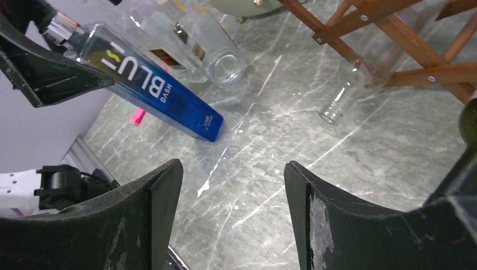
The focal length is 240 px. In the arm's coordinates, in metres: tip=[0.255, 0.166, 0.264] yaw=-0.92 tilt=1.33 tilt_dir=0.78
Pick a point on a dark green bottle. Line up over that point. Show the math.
Dark green bottle: at (459, 182)
Going straight down, the gripper lands at: (320, 211)
Gap right in the picture ~ 0.147 m
Gap up in the picture ~ 0.009 m
Picture right, in the arm's axes = (cos(yaw), sin(yaw)) = (cos(-0.92), sin(-0.92)) = (0.606, -0.796)
Picture up, in the arm's axes = (-sin(yaw), cos(yaw)) = (0.796, 0.606)
Move = gap right * picture right + gap up * picture up = 0.147 * (0.606, -0.796) + 0.009 * (0.796, 0.606) = (0.096, -0.112) m
Goal = tip + move = (0.255, 0.166) + (0.096, -0.112) = (0.351, 0.054) m
Distance to move = sqrt(0.096**2 + (-0.112)**2) = 0.148 m
Lined up before the move (within 0.02 m)? 0.148 >= 0.02, so no
